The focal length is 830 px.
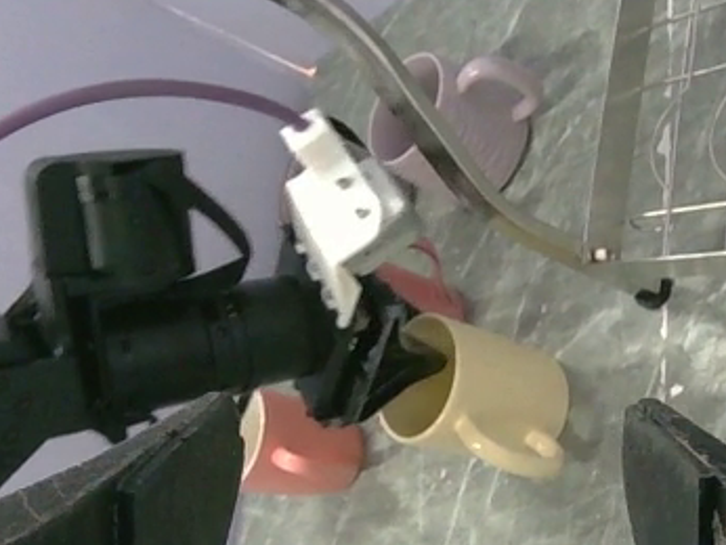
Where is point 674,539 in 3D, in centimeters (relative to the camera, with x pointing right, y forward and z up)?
(4.3, 10.9, -3.7)

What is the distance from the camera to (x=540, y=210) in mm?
593

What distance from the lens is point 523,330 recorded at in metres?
0.572

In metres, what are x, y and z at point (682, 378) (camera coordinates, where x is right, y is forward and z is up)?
(0.182, 0.451, -0.060)

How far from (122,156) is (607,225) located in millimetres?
252

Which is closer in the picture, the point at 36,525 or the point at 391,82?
the point at 36,525

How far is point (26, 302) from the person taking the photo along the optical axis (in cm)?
38.7

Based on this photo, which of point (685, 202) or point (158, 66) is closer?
point (685, 202)

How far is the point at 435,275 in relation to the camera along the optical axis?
2.128 feet

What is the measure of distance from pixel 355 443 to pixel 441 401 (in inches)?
7.80

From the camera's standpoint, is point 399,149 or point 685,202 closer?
point 685,202

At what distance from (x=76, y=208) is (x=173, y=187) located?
4.1 cm

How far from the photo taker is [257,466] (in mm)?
627

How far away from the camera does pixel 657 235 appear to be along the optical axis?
0.497 m

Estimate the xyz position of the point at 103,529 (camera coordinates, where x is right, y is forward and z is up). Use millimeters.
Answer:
(-30, 98, -30)

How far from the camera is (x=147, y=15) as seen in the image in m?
0.939

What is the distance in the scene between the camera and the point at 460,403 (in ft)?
1.535

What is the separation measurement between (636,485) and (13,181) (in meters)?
0.794

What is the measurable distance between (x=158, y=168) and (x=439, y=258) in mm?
334

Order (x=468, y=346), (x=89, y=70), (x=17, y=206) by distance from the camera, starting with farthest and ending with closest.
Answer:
(x=89, y=70) → (x=17, y=206) → (x=468, y=346)

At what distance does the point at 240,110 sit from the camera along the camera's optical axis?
978 mm

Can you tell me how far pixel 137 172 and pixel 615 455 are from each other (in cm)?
30.7

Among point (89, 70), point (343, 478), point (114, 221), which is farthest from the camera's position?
point (89, 70)
